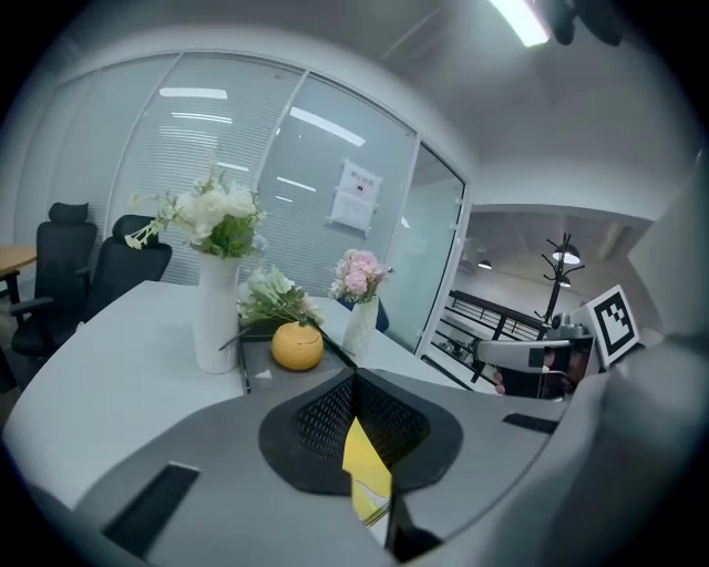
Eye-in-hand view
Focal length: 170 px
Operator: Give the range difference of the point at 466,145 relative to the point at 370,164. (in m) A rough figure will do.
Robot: approximately 0.4 m
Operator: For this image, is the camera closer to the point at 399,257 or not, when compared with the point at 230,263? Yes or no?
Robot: no
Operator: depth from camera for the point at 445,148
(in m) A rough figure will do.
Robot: approximately 1.4 m
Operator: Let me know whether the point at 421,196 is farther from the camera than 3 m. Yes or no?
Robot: no
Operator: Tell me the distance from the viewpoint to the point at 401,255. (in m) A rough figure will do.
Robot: approximately 2.0 m
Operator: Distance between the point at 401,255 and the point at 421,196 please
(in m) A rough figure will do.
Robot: approximately 0.7 m
